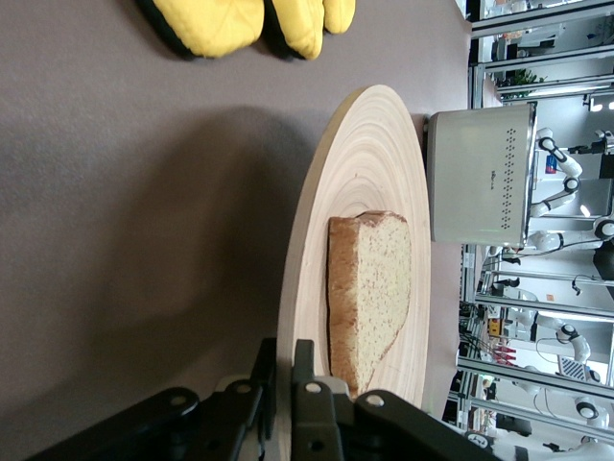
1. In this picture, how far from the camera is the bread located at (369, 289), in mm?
236 millimeters.
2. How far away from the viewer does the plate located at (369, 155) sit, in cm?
24.5 centimeters.
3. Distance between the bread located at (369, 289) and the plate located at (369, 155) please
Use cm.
8.7 centimeters.
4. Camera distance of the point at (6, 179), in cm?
12.3 centimeters.
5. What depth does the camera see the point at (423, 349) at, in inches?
14.4 inches.
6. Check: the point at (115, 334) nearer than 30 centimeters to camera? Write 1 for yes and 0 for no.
1
